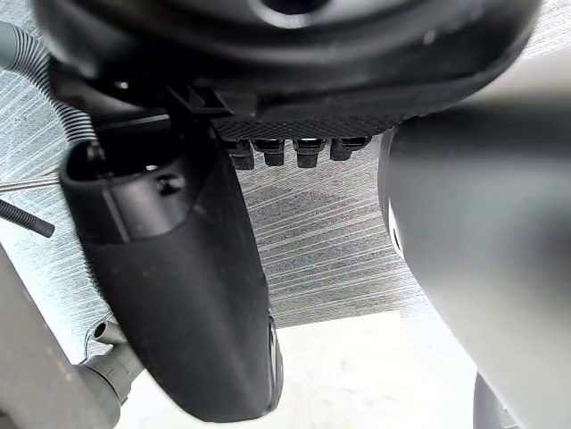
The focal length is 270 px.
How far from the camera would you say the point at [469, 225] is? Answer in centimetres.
approximately 10.7 cm
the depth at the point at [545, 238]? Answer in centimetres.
approximately 10.8 cm
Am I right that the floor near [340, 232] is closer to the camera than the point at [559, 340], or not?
no
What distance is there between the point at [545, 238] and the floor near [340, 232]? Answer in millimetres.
approximately 566 mm
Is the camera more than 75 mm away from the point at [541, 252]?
yes
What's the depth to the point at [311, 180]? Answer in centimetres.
approximately 65.4 cm
